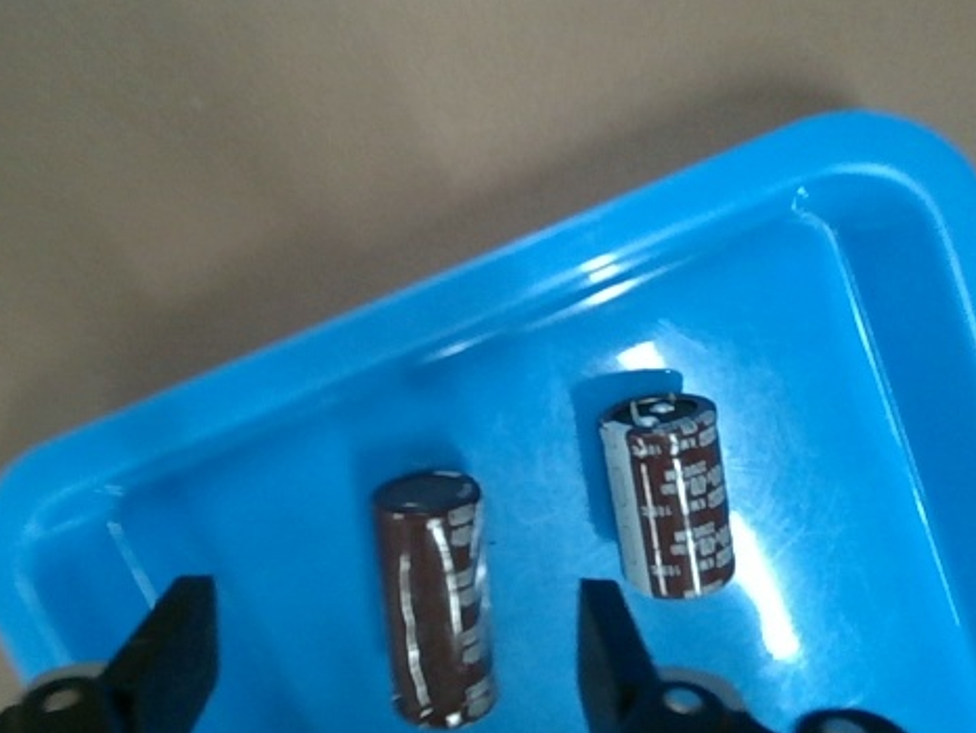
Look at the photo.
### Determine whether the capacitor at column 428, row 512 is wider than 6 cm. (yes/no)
no

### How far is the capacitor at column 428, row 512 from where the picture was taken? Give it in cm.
19.7 cm

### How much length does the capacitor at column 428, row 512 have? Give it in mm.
64 mm

